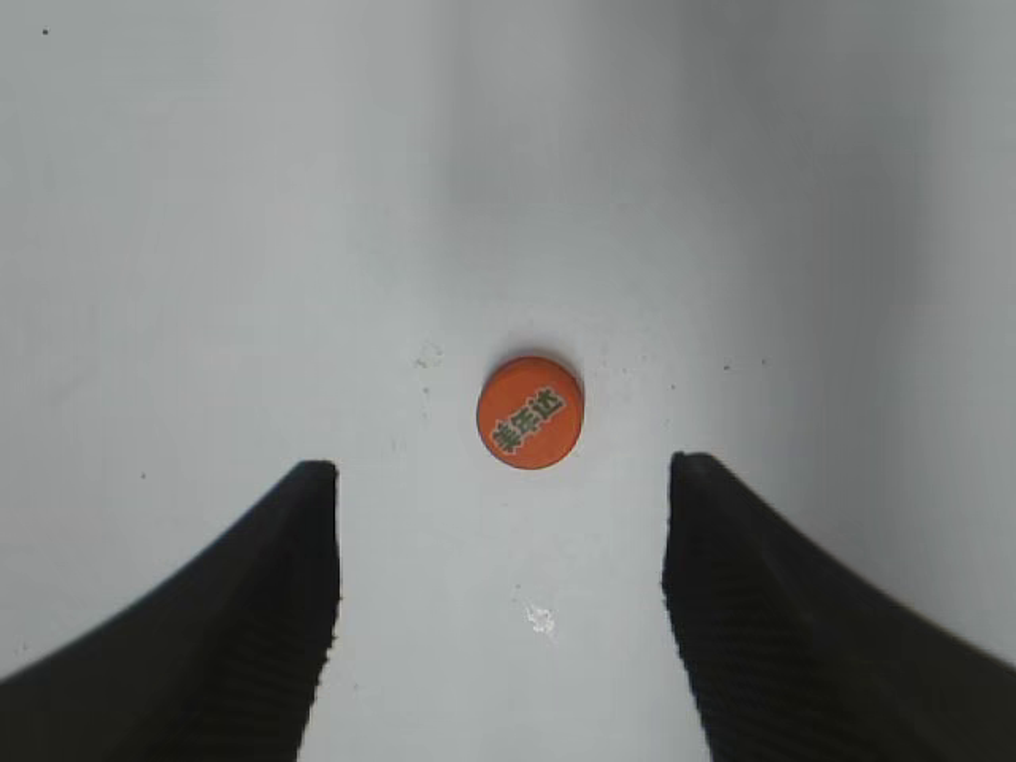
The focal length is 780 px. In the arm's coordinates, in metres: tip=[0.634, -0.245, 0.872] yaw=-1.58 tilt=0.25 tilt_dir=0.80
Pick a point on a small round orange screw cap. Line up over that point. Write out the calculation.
Small round orange screw cap: at (531, 408)
Going straight down, the gripper lands at: (553, 380)
Gap right in the picture ~ -0.006 m
Gap up in the picture ~ -0.007 m
Picture right, in the arm's axes = (cos(yaw), sin(yaw)) = (cos(-1.58), sin(-1.58)) = (-0.009, -1.000)
Picture up, in the arm's axes = (-sin(yaw), cos(yaw)) = (1.000, -0.009)
Move = gap right * picture right + gap up * picture up = -0.006 * (-0.009, -1.000) + (-0.007) * (1.000, -0.009) = (-0.007, 0.006) m
New position = tip + move = (0.634, -0.245) + (-0.007, 0.006) = (0.627, -0.239) m
Length of the move = sqrt((-0.007)**2 + 0.006**2) = 0.009 m
Lined up before moving (within 0.02 m)? 0.009 < 0.02, so yes
